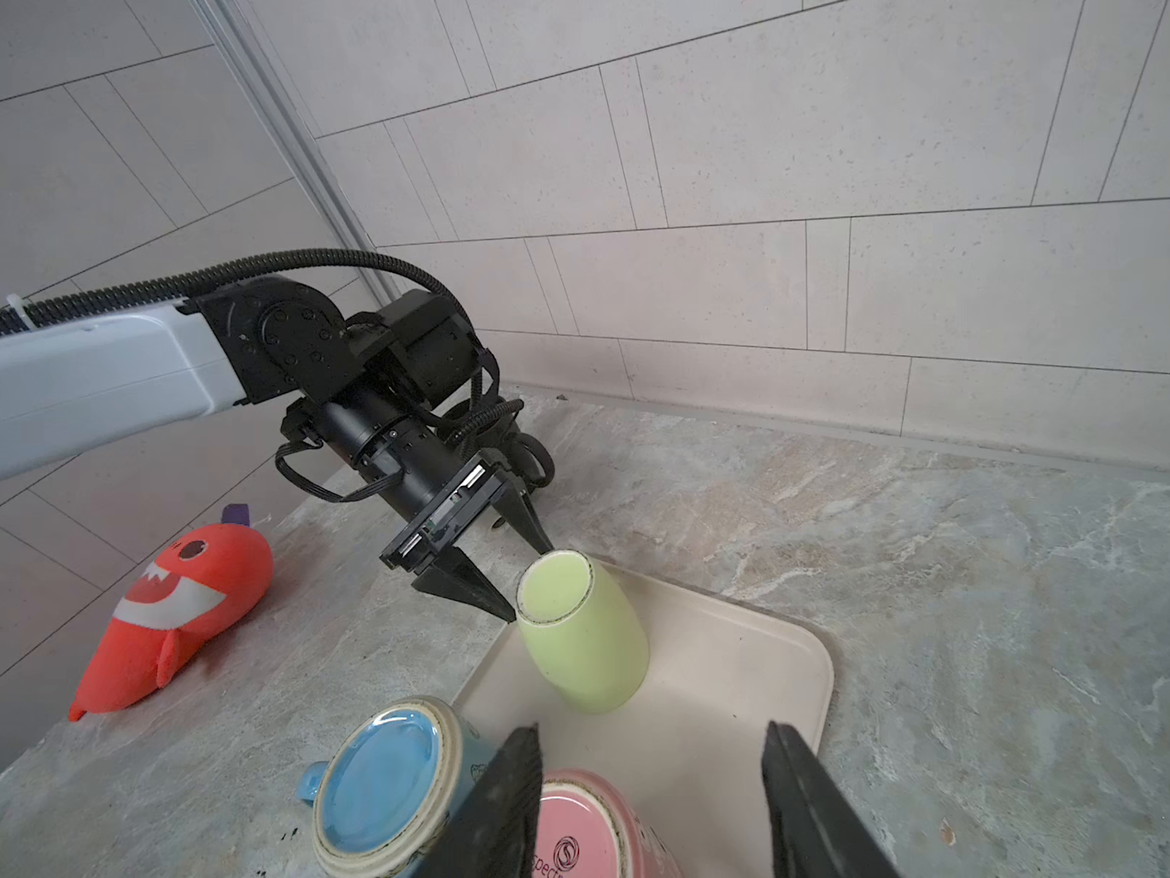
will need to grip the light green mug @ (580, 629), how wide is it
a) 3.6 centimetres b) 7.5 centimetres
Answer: b)
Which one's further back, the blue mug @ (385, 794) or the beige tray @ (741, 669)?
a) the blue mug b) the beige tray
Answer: b)
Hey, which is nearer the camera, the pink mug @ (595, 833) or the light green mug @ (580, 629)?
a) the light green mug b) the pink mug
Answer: b)
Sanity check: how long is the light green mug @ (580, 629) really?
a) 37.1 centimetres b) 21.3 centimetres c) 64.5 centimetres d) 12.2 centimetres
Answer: d)
